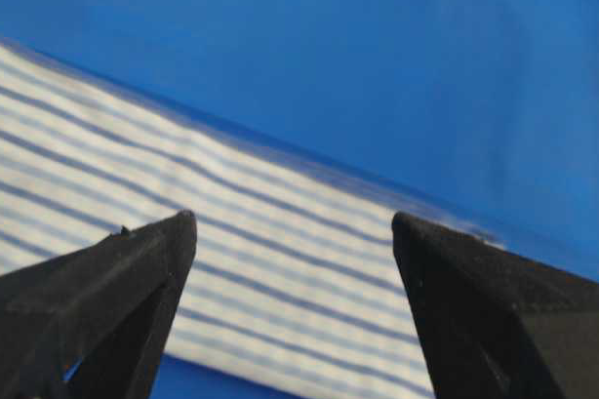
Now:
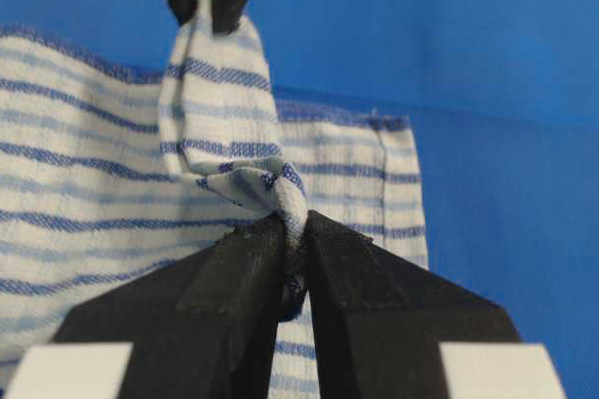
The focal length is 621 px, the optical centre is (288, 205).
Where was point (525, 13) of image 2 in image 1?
[574, 155]
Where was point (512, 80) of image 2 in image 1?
[556, 208]
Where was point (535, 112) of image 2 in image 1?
[568, 237]
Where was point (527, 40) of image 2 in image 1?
[572, 178]
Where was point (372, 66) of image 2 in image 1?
[457, 178]
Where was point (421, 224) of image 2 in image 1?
hidden
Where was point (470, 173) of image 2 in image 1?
hidden
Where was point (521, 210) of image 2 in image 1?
hidden
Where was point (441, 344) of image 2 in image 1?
moved
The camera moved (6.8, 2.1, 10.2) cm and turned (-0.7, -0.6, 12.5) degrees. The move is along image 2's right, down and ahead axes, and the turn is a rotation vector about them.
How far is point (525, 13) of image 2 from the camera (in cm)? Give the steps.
Same point in image 1: (574, 155)
Lens distortion: small
Without the rotation = (574, 155) rotated by (0.7, 0.6, -12.5) degrees = (564, 85)
Parallax in y = 85 - 13 = 72 px
Pixels from centre = 85 - 205 = -120 px
Depth = (focal length * move down - pixels from centre * move ahead) / parallax = (621 * 2.1 - (-120) * 10.2) / 72 = (1304.1 - (-1224)) / 72 = 2528.1 / 72 = 35.1 cm
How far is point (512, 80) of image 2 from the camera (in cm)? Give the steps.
Same point in image 1: (556, 208)
Lens distortion: small
Without the rotation = (556, 208) rotated by (0.7, 0.6, -12.5) degrees = (557, 141)
Parallax in y = 141 - 80 = 61 px
Pixels from centre = 141 - 205 = -64 px
Depth = (focal length * move down - pixels from centre * move ahead) / parallax = (621 * 2.1 - (-64) * 10.2) / 61 = (1304.1 - (-652.8)) / 61 = 1956.9 / 61 = 32.1 cm
